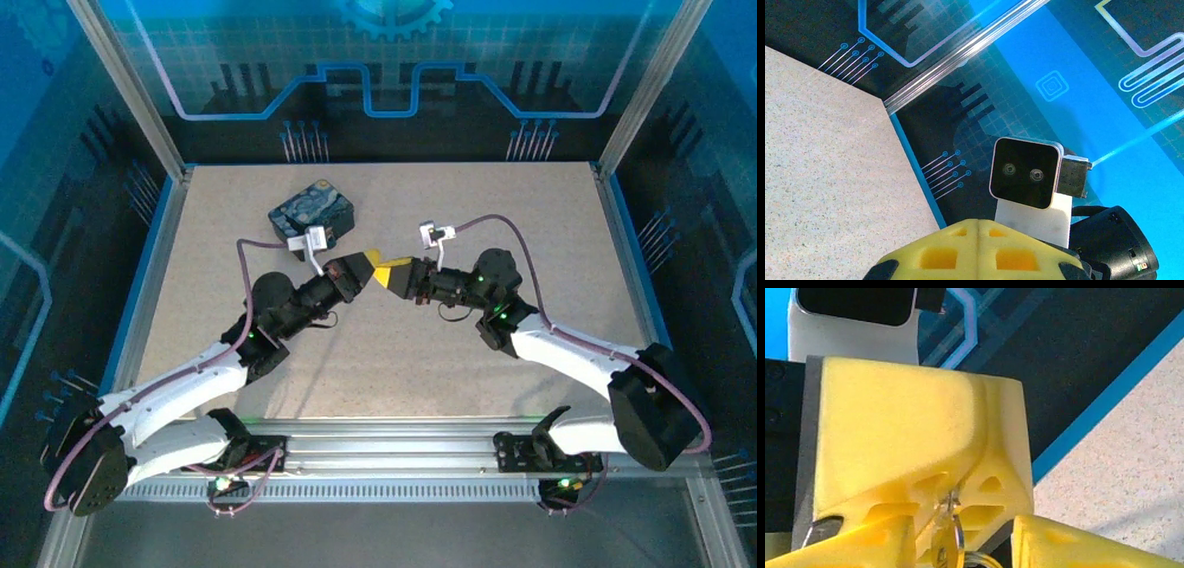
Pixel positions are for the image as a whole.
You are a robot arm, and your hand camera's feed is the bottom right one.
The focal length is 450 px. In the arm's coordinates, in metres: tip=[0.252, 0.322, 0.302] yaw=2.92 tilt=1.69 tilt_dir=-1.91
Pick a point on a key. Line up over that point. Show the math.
Key: at (951, 540)
Spot straight below the gripper: (963, 536)
Offset right in the picture ≈ -0.004 m
Offset up in the picture ≈ 0.003 m
Picture right, in the arm's axes = (cos(yaw), sin(yaw)) = (cos(2.92), sin(2.92)) = (-0.976, 0.220)
Picture up, in the arm's axes = (-sin(yaw), cos(yaw)) = (-0.220, -0.976)
Move = offset right × picture right + offset up × picture up = -0.004 × (-0.976, 0.220) + 0.003 × (-0.220, -0.976) = (0.003, -0.004) m
New position = tip + move = (0.252, 0.322) + (0.003, -0.004) = (0.255, 0.318) m
Distance to move = √(0.003² + (-0.004)²) = 0.005 m
Lined up before the move (within 0.02 m)? 0.005 < 0.02, so yes
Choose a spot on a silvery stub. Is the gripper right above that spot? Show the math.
Silvery stub: at (951, 500)
Spot straight below the gripper: (963, 536)
Offset right in the picture ≈ 0.006 m (as if seen from straight overhead; perspective puts the point's pixel left of the landing spot)
Offset up in the picture ≈ -0.002 m
Picture right, in the arm's axes = (cos(yaw), sin(yaw)) = (cos(2.92), sin(2.92)) = (-0.976, 0.220)
Picture up, in the arm's axes = (-sin(yaw), cos(yaw)) = (-0.220, -0.976)
Move = offset right × picture right + offset up × picture up = 0.006 × (-0.976, 0.220) + (-0.002) × (-0.220, -0.976) = (-0.005, 0.003) m
New position = tip + move = (0.252, 0.322) + (-0.005, 0.003) = (0.247, 0.325) m
Distance to move = √((-0.005)² + 0.003²) = 0.006 m
Lined up (within 0.02 m)? 0.006 < 0.02, so yes
